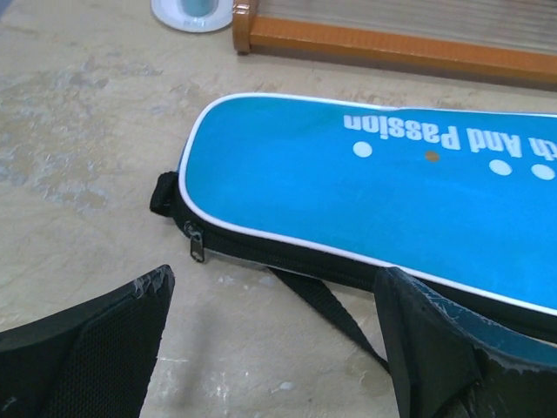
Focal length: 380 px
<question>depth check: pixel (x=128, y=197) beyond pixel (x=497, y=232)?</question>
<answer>yep</answer>
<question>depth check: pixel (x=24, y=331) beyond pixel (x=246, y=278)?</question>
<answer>nope</answer>
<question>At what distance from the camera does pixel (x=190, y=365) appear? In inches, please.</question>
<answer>Roughly 7.1 in.</answer>
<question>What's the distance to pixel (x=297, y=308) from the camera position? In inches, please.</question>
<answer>Estimated at 7.7 in.</answer>
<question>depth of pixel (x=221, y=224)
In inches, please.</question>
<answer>Roughly 7.2 in from the viewpoint.</answer>
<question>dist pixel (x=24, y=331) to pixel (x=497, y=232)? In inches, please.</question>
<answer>Looks like 7.7 in.</answer>
